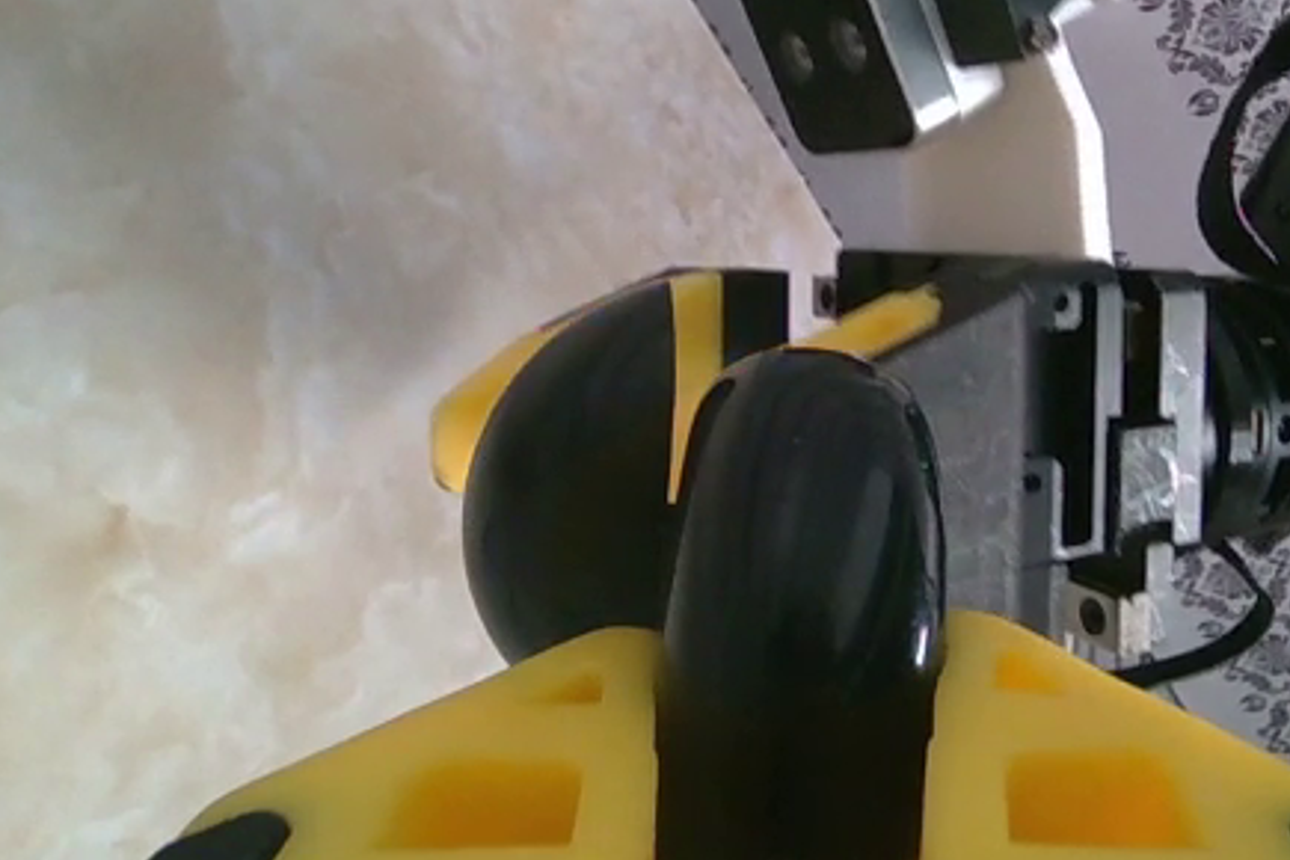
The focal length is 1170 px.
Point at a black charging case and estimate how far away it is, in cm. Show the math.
Location: (802, 645)
Edges: (666, 638), (940, 671)
Size in pixels = sqrt((940 - 666)**2 + (671 - 638)**2) = 276 px
True size ~ 1.9 cm
Distance from the camera = focal length * true size / size in pixels = 1170 * 1.9 / 276 = 8.1 cm
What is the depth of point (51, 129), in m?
0.257
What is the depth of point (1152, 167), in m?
0.596
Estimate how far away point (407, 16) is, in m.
0.376
